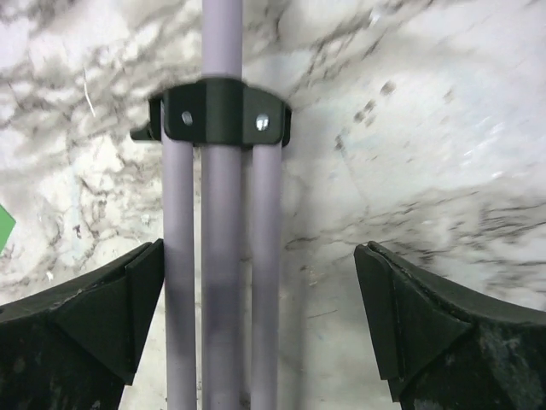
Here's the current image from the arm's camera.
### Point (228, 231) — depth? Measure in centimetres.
14.6 cm.

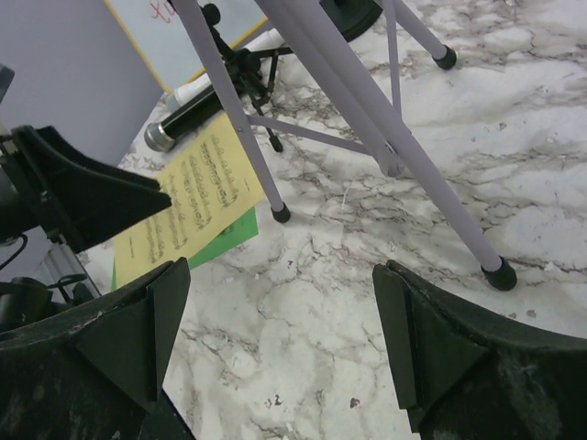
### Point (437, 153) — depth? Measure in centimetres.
34.7 cm.

